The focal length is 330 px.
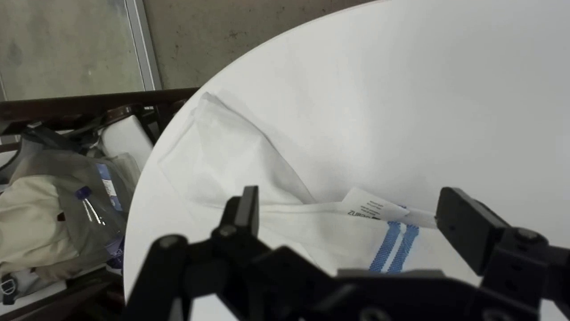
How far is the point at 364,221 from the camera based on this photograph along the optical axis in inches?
12.14

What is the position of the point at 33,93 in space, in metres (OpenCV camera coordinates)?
(-1.691, -0.450, 2.198)

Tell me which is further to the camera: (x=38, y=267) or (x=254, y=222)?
(x=38, y=267)

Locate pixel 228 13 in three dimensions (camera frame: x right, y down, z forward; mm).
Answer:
(-212, -554, 1234)

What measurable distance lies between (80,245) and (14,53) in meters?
2.250

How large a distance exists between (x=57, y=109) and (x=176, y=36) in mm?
867

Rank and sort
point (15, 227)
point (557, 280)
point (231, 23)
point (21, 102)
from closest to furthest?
point (557, 280)
point (21, 102)
point (15, 227)
point (231, 23)

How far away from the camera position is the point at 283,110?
0.331m

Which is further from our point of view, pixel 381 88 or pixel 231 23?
pixel 231 23

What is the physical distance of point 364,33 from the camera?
275 mm

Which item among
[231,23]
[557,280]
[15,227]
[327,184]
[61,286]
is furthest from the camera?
[231,23]

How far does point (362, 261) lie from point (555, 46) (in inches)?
8.86

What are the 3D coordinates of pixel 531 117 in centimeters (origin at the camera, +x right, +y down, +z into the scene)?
(17.2, -3.0, 22.7)

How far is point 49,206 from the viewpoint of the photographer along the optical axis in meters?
0.702

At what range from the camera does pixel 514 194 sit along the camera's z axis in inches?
9.54

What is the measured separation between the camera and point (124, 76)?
166.4 centimetres

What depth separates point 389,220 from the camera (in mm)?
295

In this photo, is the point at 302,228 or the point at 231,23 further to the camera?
the point at 231,23

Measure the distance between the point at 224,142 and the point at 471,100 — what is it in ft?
0.801

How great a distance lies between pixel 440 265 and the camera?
28.1 centimetres

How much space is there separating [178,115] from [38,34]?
222.9 cm

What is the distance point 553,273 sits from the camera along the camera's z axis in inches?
4.43

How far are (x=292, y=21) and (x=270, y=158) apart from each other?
891mm
